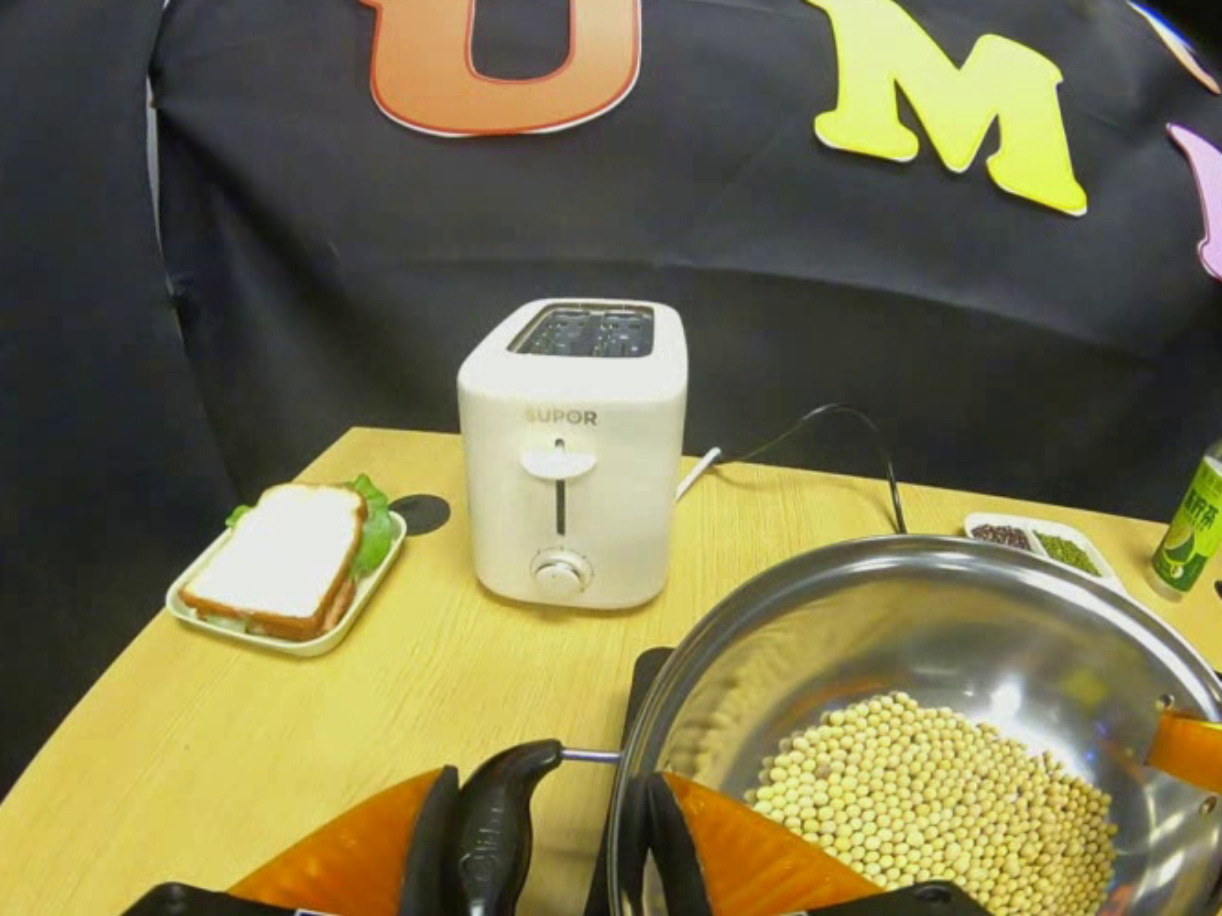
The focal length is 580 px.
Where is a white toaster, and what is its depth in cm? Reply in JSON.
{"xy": [579, 367], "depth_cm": 28.4}
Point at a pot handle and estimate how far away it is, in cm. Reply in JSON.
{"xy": [490, 852], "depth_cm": 10.5}
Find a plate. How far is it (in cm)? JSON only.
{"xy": [319, 645], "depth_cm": 30.5}
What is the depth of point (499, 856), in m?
0.105
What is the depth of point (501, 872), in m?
0.101
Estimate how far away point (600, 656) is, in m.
0.317
